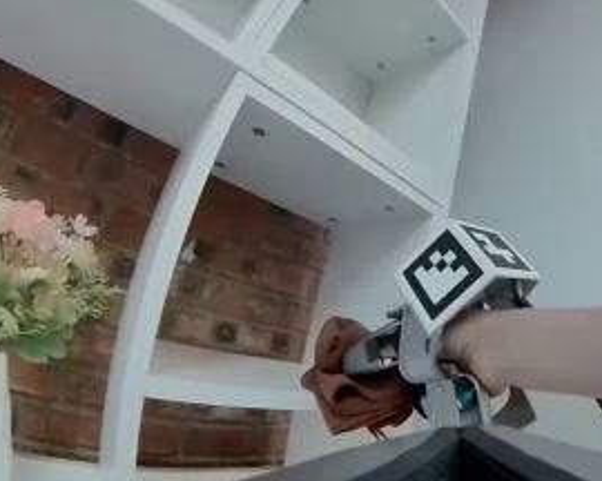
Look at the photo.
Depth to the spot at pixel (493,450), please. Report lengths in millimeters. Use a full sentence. From the viewpoint of this photo, the spot at pixel (493,450) is 74 mm away.
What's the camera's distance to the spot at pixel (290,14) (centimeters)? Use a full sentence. Measured from the camera, the spot at pixel (290,14) is 31.8 cm away.
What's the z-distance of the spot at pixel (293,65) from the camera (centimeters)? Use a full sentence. The spot at pixel (293,65) is at a depth of 60.3 cm.
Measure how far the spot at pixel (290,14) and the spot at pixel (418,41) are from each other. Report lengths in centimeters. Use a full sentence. The spot at pixel (418,41) lies at a distance from the spot at pixel (290,14) of about 33.4 cm.
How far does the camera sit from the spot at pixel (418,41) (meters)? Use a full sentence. The z-distance from the camera to the spot at pixel (418,41) is 0.540 m.
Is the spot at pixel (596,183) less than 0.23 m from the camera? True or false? False
